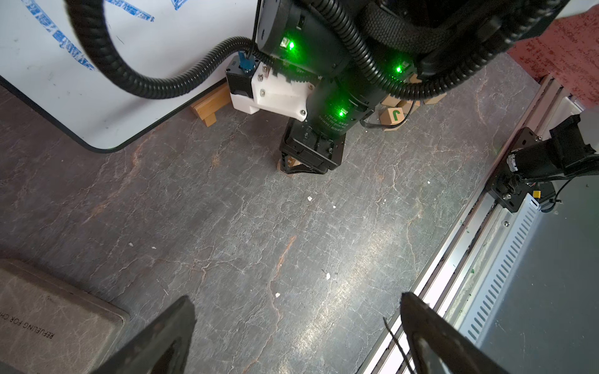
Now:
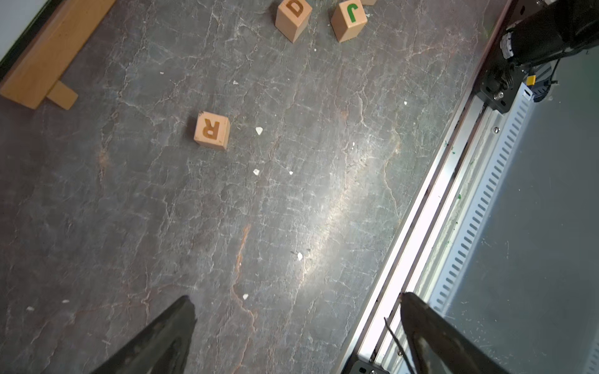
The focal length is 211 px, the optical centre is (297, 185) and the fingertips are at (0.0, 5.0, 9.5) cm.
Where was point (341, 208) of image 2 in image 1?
[368, 247]
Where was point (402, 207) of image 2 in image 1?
[420, 264]
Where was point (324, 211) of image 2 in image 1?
[354, 245]
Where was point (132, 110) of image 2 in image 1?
[243, 137]
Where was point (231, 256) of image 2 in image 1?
[276, 256]
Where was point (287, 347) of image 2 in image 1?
[300, 360]
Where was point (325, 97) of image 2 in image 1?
[368, 162]
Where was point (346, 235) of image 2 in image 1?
[369, 271]
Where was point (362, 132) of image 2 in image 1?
[392, 193]
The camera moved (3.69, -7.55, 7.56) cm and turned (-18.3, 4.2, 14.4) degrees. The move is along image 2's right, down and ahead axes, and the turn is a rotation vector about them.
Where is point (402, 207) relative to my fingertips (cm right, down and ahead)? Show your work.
In image 1: (420, 264)
Lens distortion: small, but non-square pixels can throw off triangulation
Depth: about 30.7 cm
Right of the camera: about 15.4 cm
Down from the camera: about 3.0 cm
Offset = (right, down, depth) - fingertips = (15.4, 3.0, 30.7) - (0.0, 5.0, 9.5) = (15.4, -2.0, 21.2) cm
Between the fingers? no
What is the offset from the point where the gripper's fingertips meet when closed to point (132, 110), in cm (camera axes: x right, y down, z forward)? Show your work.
In image 1: (243, 137)
Lens distortion: small
Without the rotation = (243, 137) rotated by (18.3, -4.2, -14.4) degrees = (197, 77)
Parallax in x = 197 - 132 = 65 px
Pixels from centre = 197 - 297 = -100 px
Depth = (focal length * move right - pixels from centre * move ahead) / parallax = (211 * 3.69 - (-100) * 7.56) / 65 = (778.59 - (-756)) / 65 = 1534.59 / 65 = 23.6 cm
Right of the camera: about -18.4 cm
Down from the camera: about -7.9 cm
Offset = (right, down, depth) - fingertips = (-18.4, -7.9, 23.6) - (0.0, 5.0, 9.5) = (-18.4, -12.9, 14.1) cm
Between the fingers? no
